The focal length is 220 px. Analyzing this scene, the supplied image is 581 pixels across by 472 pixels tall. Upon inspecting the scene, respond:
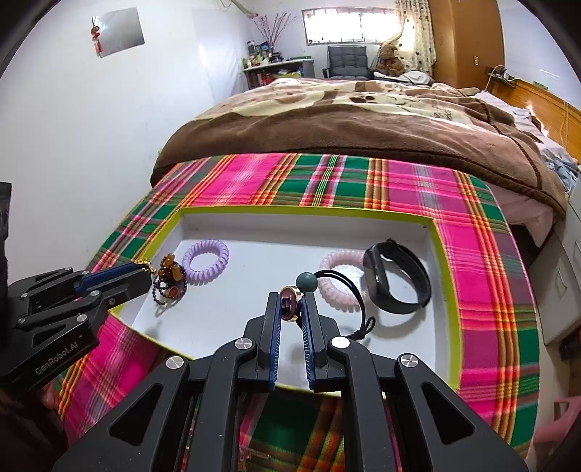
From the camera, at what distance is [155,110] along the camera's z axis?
1.20m

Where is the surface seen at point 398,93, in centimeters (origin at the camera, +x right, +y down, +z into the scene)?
(59.3, -80.7, 89.3)

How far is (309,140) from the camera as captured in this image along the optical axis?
1.984 ft

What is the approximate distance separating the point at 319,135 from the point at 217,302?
576 mm

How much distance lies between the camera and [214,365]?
0.06m

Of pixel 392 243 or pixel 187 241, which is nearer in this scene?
pixel 392 243

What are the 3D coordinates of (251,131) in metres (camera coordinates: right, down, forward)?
(-0.121, -0.363, 0.655)

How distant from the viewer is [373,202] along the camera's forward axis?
0.25 metres

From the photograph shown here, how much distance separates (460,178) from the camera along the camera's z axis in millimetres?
258

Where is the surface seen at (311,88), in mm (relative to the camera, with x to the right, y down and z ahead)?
(132, -884, 1041)

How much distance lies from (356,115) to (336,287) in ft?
2.30

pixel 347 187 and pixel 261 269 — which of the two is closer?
pixel 261 269

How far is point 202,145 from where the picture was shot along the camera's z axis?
69.1cm

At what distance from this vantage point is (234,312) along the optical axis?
177 millimetres

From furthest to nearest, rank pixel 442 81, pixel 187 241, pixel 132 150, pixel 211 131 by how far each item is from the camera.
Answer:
pixel 442 81 > pixel 132 150 > pixel 211 131 > pixel 187 241

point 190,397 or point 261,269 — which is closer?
point 190,397

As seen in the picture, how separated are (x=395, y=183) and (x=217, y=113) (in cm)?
82.0

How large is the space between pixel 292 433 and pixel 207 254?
0.19 m

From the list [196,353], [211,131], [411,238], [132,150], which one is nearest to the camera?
[196,353]

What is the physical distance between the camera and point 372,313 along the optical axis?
158 millimetres

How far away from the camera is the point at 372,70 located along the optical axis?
1.74m

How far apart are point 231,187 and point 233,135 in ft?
1.49

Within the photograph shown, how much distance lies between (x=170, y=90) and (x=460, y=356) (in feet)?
6.53
